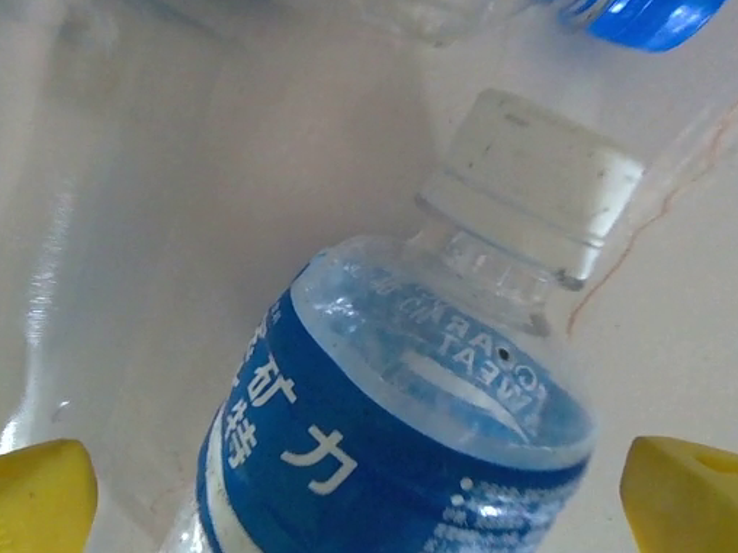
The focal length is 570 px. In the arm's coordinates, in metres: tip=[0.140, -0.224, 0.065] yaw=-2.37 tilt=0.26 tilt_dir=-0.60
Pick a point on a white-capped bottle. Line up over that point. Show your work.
White-capped bottle: pixel (406, 460)
Spot straight below the gripper: (357, 468)
Gap right in the image ≈ 0.007 m
Gap up in the image ≈ 0.009 m
Image right, in the arm's axes = (cos(yaw), sin(yaw)) = (cos(-2.37), sin(-2.37)) = (-0.717, -0.697)
Image up, in the arm's axes = (-sin(yaw), cos(yaw)) = (0.697, -0.717)
Move = gap right × image right + gap up × image up = 0.007 × (-0.717, -0.697) + 0.009 × (0.697, -0.717) = (0.001, -0.011) m
New position = tip + move = (0.140, -0.224) + (0.001, -0.011) = (0.141, -0.235) m
Distance to move = √(0.001² + (-0.011)²) = 0.011 m
Lined up before the move (within 0.02 m)? 0.011 < 0.02, so yes
